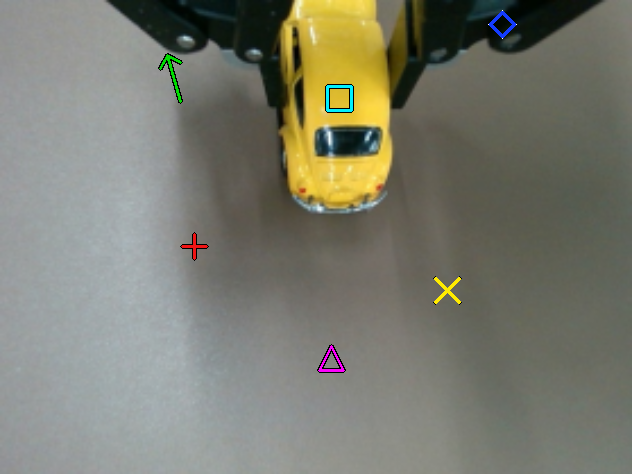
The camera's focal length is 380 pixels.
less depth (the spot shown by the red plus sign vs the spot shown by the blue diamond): spot shown by the blue diamond
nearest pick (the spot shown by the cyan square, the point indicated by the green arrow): spot shown by the cyan square
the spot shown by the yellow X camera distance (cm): 17.3
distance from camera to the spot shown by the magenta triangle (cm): 15.9
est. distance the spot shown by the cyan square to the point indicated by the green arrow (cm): 8.4
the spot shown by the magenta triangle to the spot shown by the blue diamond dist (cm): 13.1
